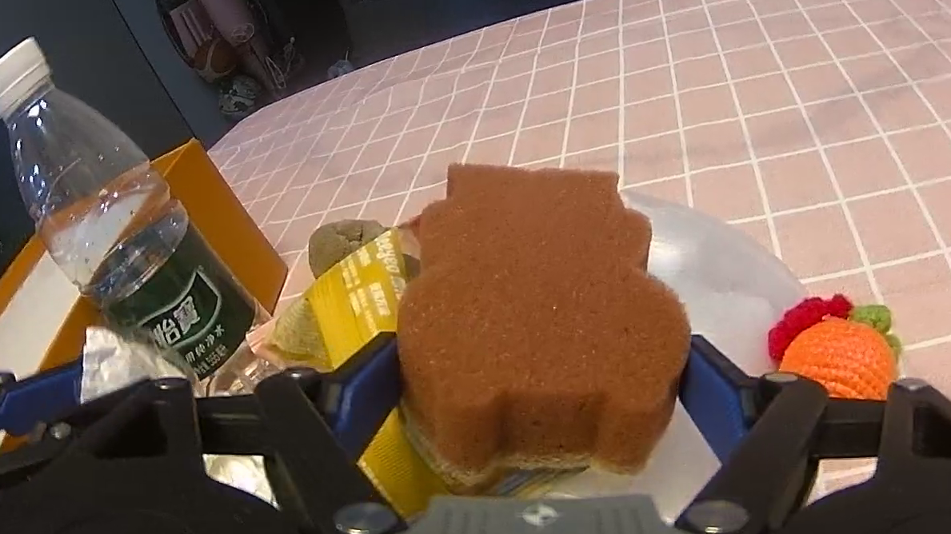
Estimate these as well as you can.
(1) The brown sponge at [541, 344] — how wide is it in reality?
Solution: Roughly 65 millimetres.
